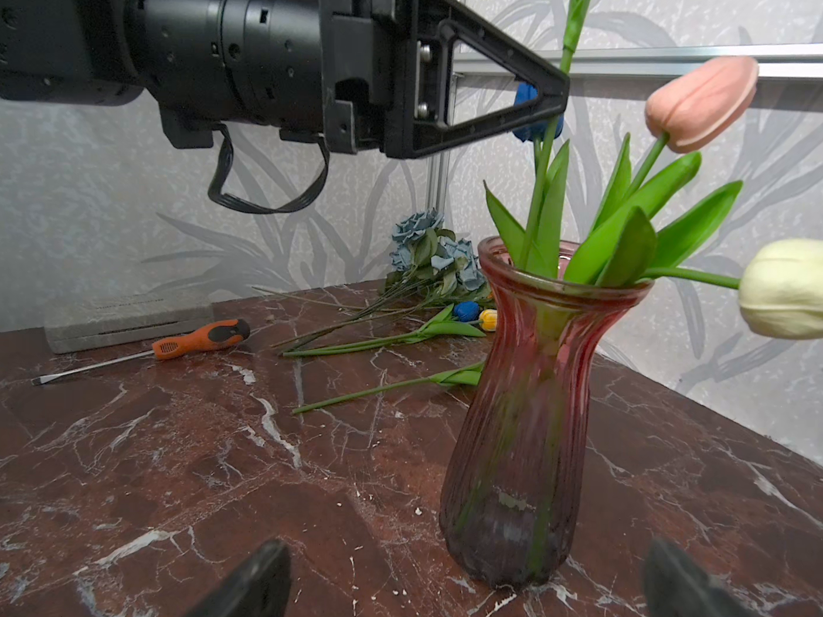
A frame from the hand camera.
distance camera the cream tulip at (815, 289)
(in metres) approximately 0.138 m
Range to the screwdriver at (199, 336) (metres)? approximately 0.477 m
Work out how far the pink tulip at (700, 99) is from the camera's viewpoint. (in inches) approximately 7.1 in
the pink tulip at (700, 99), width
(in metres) approximately 0.030 m
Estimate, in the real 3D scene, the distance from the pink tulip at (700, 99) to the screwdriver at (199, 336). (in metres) approximately 0.529 m
